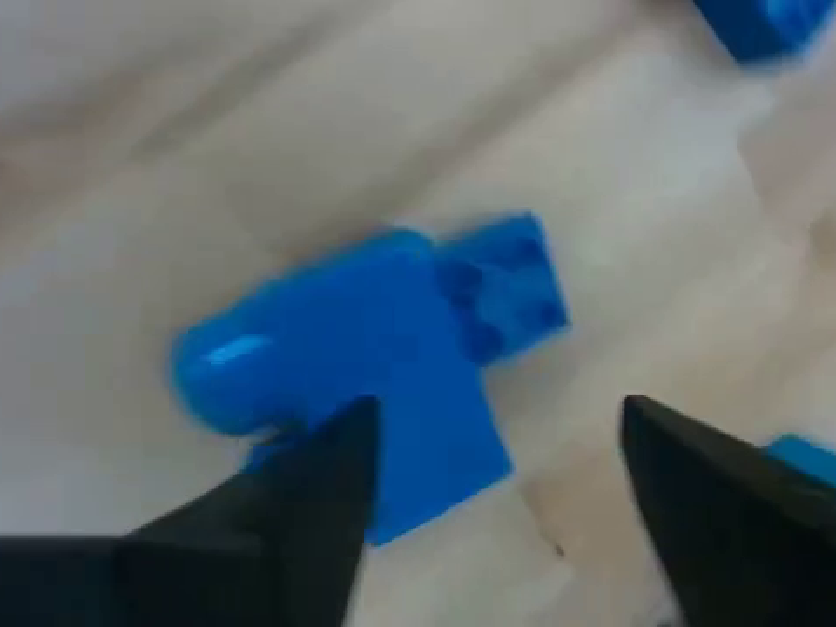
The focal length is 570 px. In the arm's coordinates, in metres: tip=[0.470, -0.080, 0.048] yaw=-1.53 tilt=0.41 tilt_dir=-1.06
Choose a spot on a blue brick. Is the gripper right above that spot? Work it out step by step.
Blue brick: at (361, 356)
Where the gripper would land: (467, 391)
Gap right in the picture ≈ -0.023 m
Gap up in the picture ≈ 0.010 m
Picture right, in the arm's axes = (cos(yaw), sin(yaw)) = (cos(-1.53), sin(-1.53)) = (0.041, -0.999)
Picture up, in the arm's axes = (-sin(yaw), cos(yaw)) = (0.999, 0.041)
Move = gap right × picture right + gap up × picture up = -0.023 × (0.041, -0.999) + 0.010 × (0.999, 0.041) = (0.009, 0.023) m
Goal = tip + move = (0.470, -0.080) + (0.009, 0.023) = (0.479, -0.057) m
Length of the move = √(0.009² + 0.023²) = 0.025 m
Lined up (within 0.02 m)? 0.025 ≥ 0.02, so no
